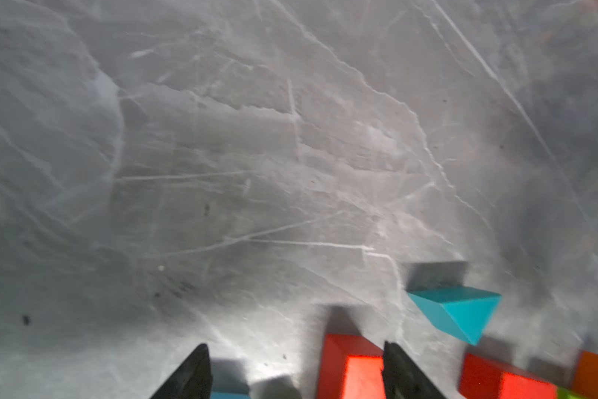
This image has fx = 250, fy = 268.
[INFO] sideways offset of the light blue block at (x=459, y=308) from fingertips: 96 millimeters right
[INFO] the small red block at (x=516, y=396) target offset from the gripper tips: 144 millimeters right / 93 millimeters down / 36 millimeters forward
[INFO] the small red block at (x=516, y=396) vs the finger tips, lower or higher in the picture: lower
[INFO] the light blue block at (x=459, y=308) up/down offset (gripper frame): 32 millimeters down
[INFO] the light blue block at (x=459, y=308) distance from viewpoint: 156 millimeters
